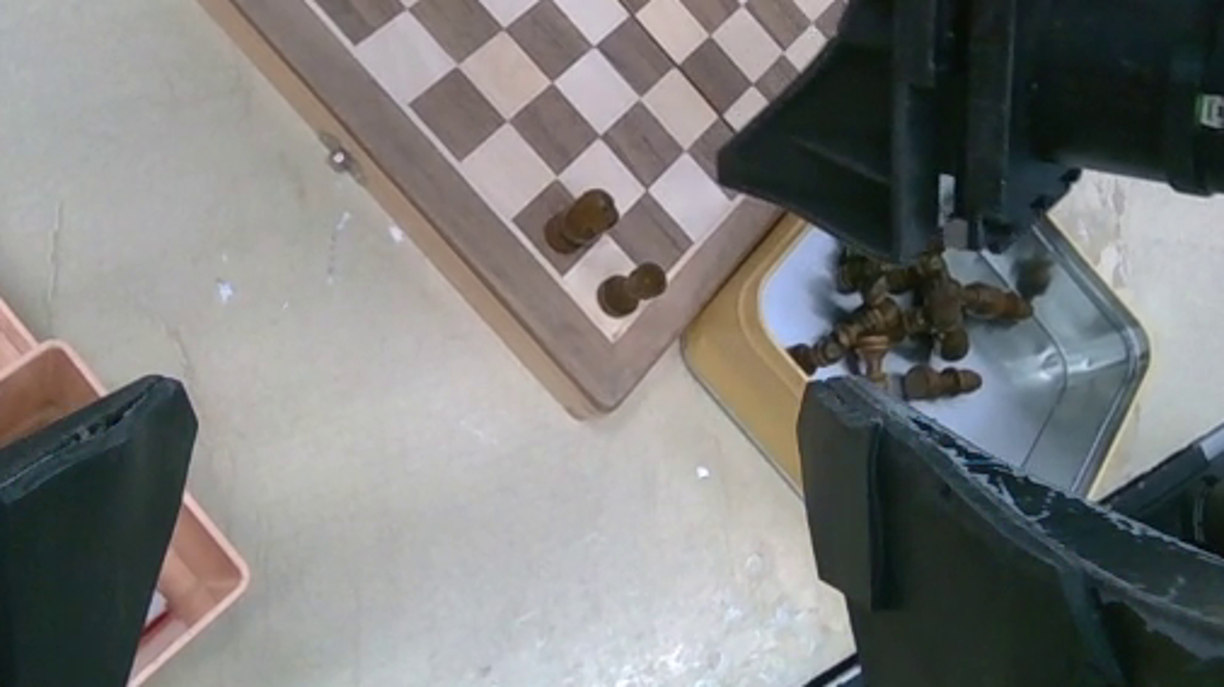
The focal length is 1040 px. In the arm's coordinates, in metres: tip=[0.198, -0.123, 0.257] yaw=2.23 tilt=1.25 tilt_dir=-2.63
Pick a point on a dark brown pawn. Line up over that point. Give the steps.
Dark brown pawn: at (586, 218)
Spot straight below the gripper: (232, 541)
Error right in the image ≈ 0.112 m
Error up in the image ≈ 0.122 m
Image right, in the arm's axes = (cos(yaw), sin(yaw)) = (cos(2.23), sin(2.23)) = (-0.612, 0.790)
Image up, in the arm's axes = (-sin(yaw), cos(yaw)) = (-0.790, -0.612)
Move = error right · image right + error up · image up = 0.112 · (-0.612, 0.790) + 0.122 · (-0.790, -0.612) = (-0.165, 0.014) m
Target = tip + move = (0.198, -0.123) + (-0.165, 0.014) = (0.033, -0.109) m
Distance to move = √((-0.165)² + 0.014²) = 0.166 m
Lined up already (within 0.02 m)? 0.166 ≥ 0.02, so no
